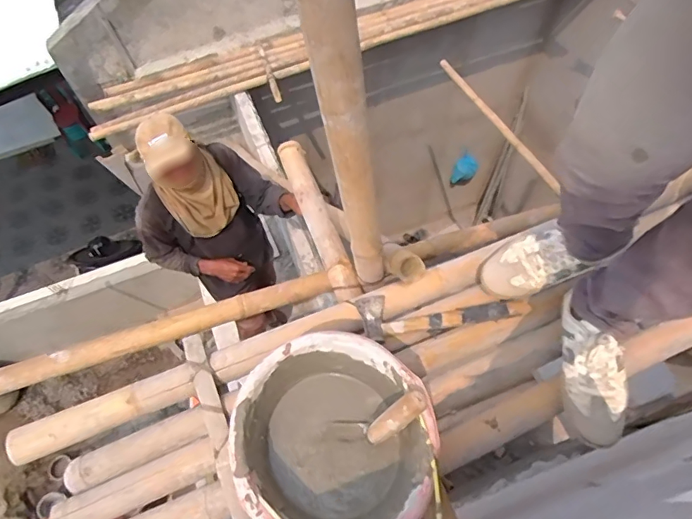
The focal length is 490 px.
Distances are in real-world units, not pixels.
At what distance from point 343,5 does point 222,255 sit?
1.570 meters

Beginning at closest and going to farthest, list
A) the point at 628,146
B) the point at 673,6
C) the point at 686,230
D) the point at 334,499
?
1. the point at 673,6
2. the point at 628,146
3. the point at 686,230
4. the point at 334,499

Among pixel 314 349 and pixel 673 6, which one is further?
pixel 314 349

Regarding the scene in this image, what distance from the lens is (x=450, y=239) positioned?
124.5 centimetres

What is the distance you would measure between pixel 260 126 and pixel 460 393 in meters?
2.266

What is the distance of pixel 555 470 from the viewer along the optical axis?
1.941 meters

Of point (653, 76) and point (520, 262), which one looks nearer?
point (653, 76)

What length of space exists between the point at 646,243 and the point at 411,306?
415 mm

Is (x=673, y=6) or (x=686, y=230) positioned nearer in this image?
(x=673, y=6)

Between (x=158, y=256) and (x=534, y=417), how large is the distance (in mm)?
1436

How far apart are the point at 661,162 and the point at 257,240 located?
1.699 meters

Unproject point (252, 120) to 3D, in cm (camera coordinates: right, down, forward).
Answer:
(-54.4, -80.9, 278.1)

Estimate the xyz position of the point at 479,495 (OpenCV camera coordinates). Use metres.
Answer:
(0.498, 0.888, 1.956)

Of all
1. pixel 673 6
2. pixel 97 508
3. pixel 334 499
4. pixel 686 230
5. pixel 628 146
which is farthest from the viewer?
pixel 97 508

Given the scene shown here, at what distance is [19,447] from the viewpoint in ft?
2.795

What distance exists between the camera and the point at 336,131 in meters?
0.600

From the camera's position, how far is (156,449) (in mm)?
868

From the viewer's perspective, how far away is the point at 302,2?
44.0cm

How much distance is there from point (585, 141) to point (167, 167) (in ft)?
4.425

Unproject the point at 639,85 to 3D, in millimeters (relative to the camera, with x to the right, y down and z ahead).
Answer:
(295, -176, 501)

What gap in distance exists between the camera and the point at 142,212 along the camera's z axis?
1.690 meters

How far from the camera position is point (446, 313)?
96.8 centimetres

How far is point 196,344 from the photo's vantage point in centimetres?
92.4
